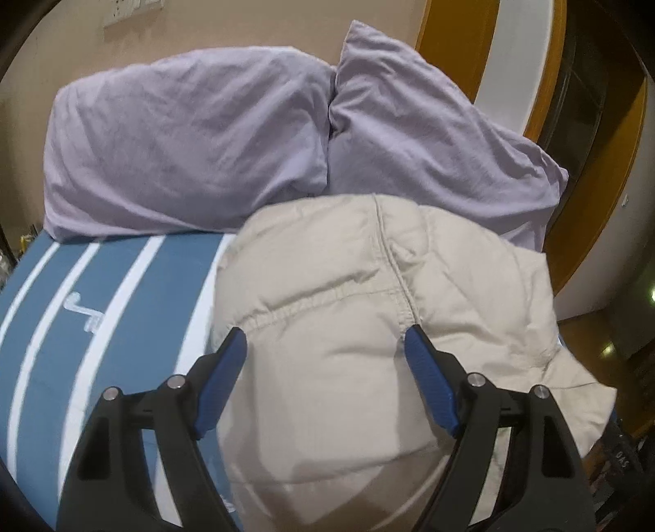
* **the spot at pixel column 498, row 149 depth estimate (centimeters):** 36
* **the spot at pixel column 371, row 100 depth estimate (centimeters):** 32
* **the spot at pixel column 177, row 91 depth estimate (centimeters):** 25
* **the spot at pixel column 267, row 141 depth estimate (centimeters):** 33
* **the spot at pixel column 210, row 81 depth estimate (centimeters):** 26
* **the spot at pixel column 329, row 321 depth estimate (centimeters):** 12
